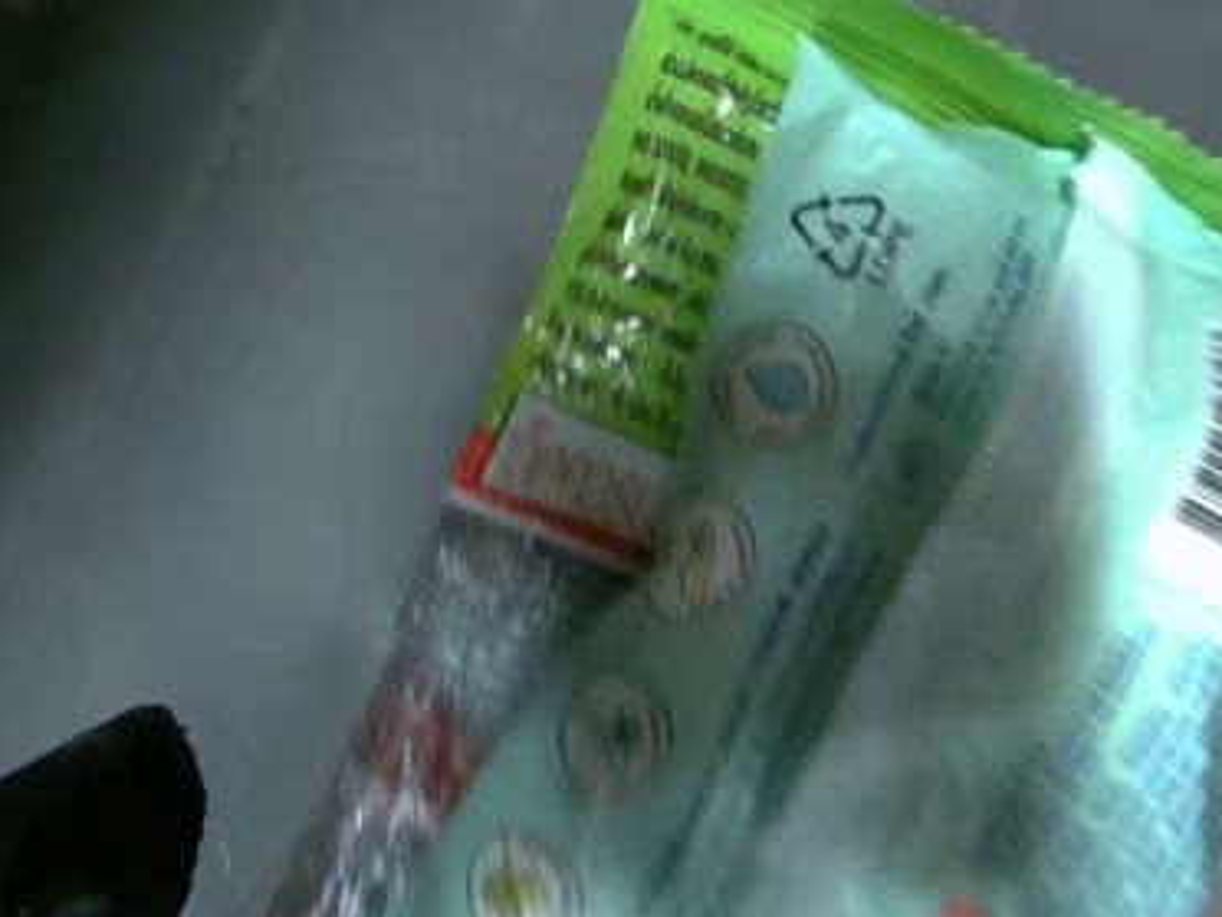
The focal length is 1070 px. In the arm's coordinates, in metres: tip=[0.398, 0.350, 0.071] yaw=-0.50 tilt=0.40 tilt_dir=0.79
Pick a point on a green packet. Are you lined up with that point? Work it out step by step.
Green packet: at (566, 461)
Going straight down, the gripper lands at: (706, 702)
Gap right in the image ≈ -0.016 m
Gap up in the image ≈ 0.022 m
Image right, in the arm's axes = (cos(yaw), sin(yaw)) = (cos(-0.50), sin(-0.50)) = (0.878, -0.479)
Image up, in the arm's axes = (-sin(yaw), cos(yaw)) = (0.479, 0.878)
Move = gap right · image right + gap up · image up = -0.016 · (0.878, -0.479) + 0.022 · (0.479, 0.878) = (-0.004, 0.027) m
Goal = tip + move = (0.398, 0.350) + (-0.004, 0.027) = (0.394, 0.377) m
Distance to move = √((-0.004)² + 0.027²) = 0.027 m
Lined up (within 0.02 m)? 0.027 ≥ 0.02, so no
